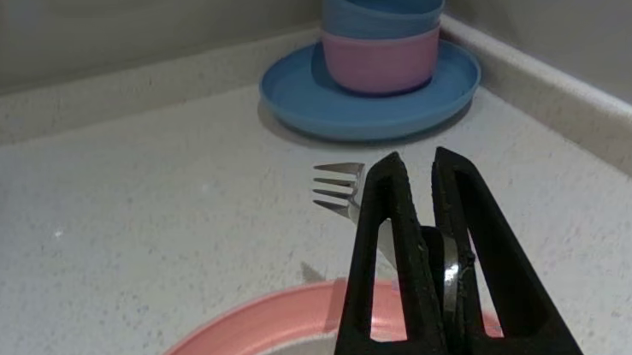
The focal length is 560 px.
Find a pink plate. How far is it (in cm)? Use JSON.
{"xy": [291, 316], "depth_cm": 24.8}
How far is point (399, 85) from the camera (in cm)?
46.3
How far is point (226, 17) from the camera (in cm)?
51.8
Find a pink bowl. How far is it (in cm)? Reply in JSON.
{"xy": [378, 66], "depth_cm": 45.2}
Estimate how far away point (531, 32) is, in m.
0.453
